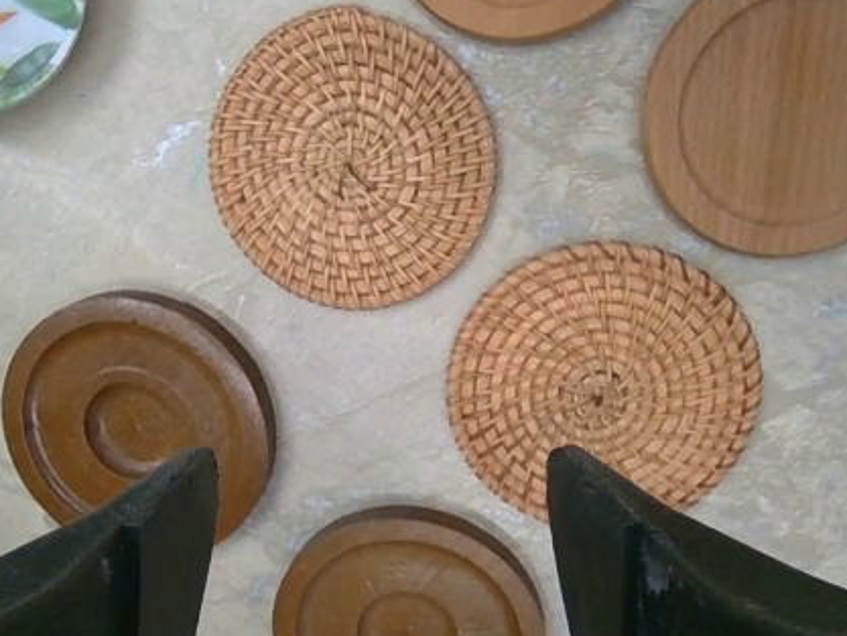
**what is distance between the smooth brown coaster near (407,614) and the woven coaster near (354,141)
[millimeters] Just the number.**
182

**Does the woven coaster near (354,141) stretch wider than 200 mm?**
no

